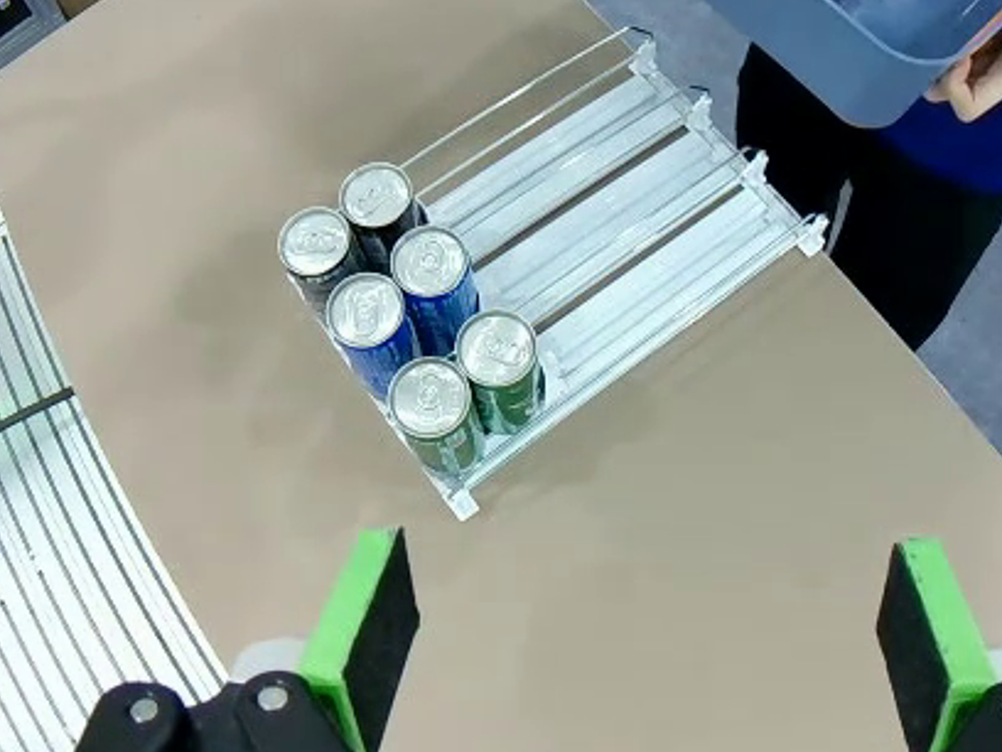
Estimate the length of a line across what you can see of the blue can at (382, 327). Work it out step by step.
Real size ≈ 4.8 cm
Edge pixels: (345, 352), (407, 312)
Apparent size = √((407 − 345)² + (352 − 312)²) = 74 px
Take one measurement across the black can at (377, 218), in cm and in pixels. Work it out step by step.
Real size ≈ 4.8 cm
Edge pixels: (354, 230), (415, 199)
Apparent size = √((415 − 354)² + (230 − 199)²) = 68 px
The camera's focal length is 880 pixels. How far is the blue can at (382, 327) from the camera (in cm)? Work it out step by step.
Depth = focal length × real size ÷ apparent size = 880 × 4.8 ÷ 74 = 57.1 cm
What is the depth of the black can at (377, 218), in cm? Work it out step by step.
Depth = focal length × real size ÷ apparent size = 880 × 4.8 ÷ 68 = 62.1 cm
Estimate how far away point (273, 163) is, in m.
0.74
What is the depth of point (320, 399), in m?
0.67
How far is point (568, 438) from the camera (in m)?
0.67
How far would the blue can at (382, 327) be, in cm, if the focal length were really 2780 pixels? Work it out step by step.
Depth = focal length × real size ÷ apparent size = 2780 × 4.8 ÷ 74 = 180.3 cm
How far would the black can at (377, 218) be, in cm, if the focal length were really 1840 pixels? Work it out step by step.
Depth = focal length × real size ÷ apparent size = 1840 × 4.8 ÷ 68 = 129.9 cm
